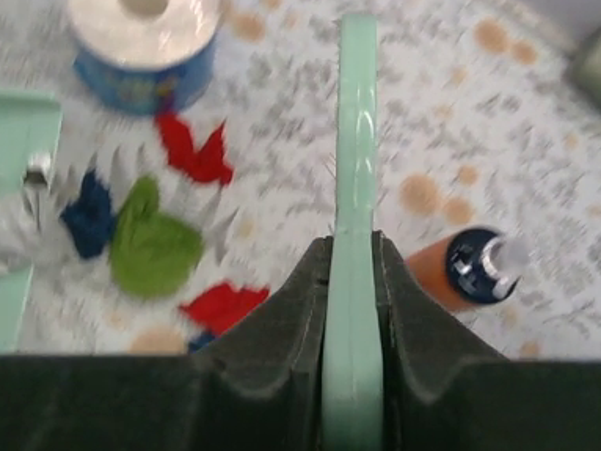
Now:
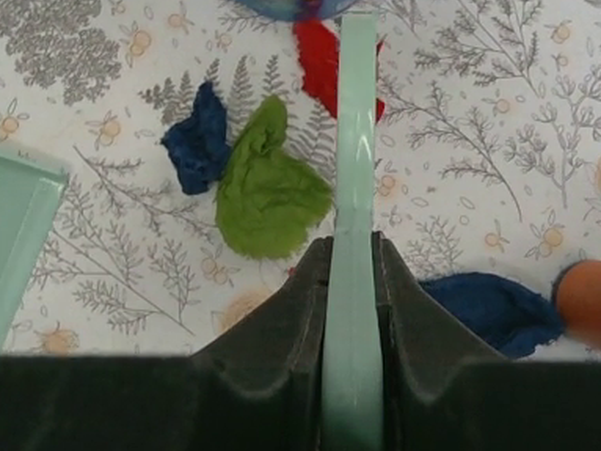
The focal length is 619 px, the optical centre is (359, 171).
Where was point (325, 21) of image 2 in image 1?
[178, 112]
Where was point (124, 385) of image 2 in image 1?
on the gripper
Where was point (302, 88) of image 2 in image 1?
[168, 164]
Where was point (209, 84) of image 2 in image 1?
[92, 171]
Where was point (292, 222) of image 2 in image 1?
[176, 267]
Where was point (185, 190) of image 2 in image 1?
[82, 256]
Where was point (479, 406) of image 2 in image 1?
on the gripper
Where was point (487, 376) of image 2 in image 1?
on the gripper
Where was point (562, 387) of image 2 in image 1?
on the gripper
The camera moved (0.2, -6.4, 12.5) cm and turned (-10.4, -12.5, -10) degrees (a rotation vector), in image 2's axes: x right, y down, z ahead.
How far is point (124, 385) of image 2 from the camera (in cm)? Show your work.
In image 1: it moves with the camera, so can't triangulate
Depth ≈ 3.4 cm
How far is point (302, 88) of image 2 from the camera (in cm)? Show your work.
In image 1: (168, 164)
Lens distortion: small
Corrected for the turn = (168, 164) rotated by (10.4, 12.5, 10) degrees = (319, 32)
Disparity in y = 32 − 88 = -56 px
Pixels from centre = 32 − 171 = -139 px
Depth = (focal length × move down − pixels from centre × move ahead) / disparity = (619 × (-6.4) − (-139) × 12.5) / (-56) = (-3961.6 − (-1737.5)) / (-56) = -2224.1 / (-56) = 39.7 cm
